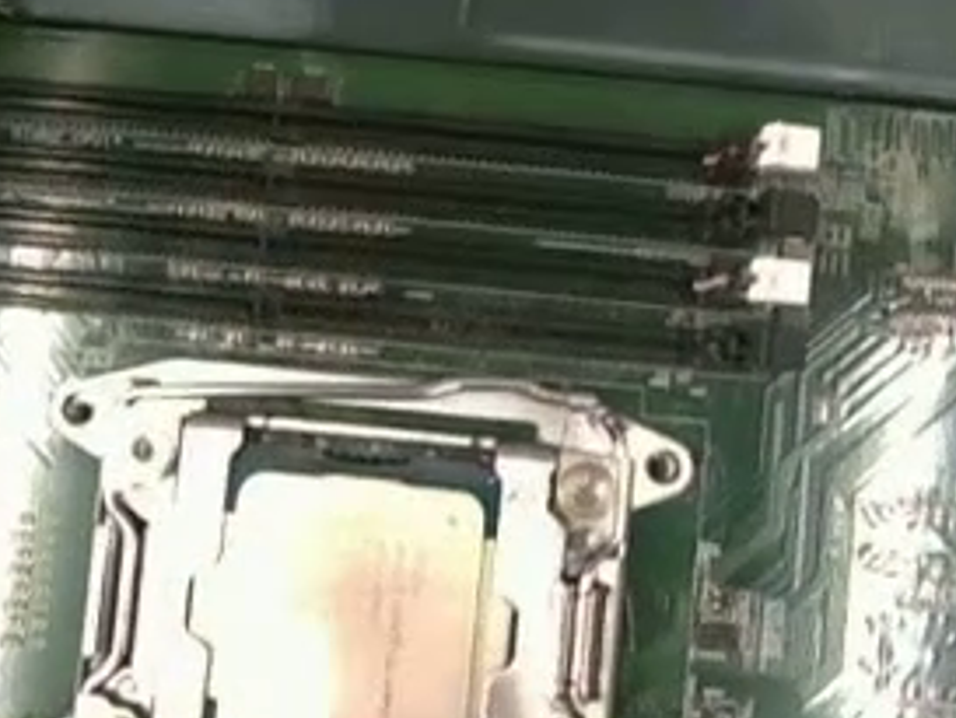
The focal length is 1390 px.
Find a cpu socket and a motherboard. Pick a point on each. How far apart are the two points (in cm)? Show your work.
Cpu socket: at (358, 579), depth ≈ 21.8 cm
Motherboard: at (22, 485), depth ≈ 22.7 cm
Difference in the image plane ≈ 5.7 cm
Depth difference = 22.7 - 21.8 = 0.9 cm
Total distance = sqrt(difference in the image plane^2 + depth difference^2) = sqrt(5.7^2 + 0.9^2) = 5.8 cm
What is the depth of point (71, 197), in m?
0.23
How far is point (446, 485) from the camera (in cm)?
22.2
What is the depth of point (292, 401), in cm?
22.7
